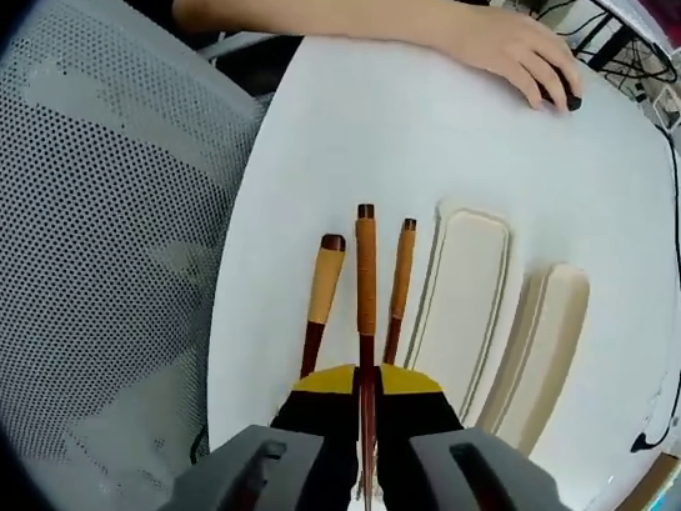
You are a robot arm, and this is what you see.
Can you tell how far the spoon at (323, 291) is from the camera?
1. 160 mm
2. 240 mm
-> 1
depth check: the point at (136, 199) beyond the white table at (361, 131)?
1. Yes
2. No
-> 2
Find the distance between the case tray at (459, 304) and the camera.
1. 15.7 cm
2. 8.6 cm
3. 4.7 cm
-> 1
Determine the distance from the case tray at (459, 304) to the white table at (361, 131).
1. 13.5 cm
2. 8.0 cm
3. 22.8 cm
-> 1
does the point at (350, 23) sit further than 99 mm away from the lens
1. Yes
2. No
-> 1
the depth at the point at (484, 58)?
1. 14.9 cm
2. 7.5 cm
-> 1
